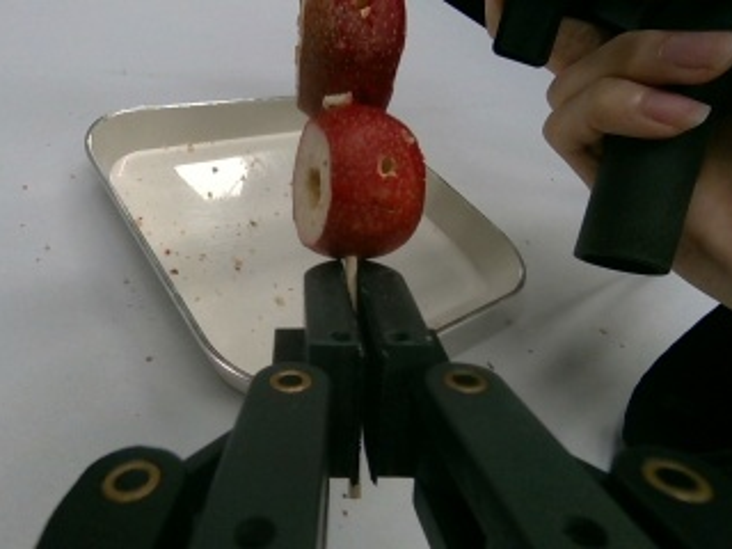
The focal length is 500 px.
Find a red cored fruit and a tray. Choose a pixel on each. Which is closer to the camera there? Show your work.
Red cored fruit: pixel (360, 163), depth ≈ 8.9 cm
Tray: pixel (195, 158), depth ≈ 22.9 cm
Depths: 8.9 < 22.9
Answer: red cored fruit
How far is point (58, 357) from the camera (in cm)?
14.7
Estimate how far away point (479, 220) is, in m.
0.228
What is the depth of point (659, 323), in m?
0.241
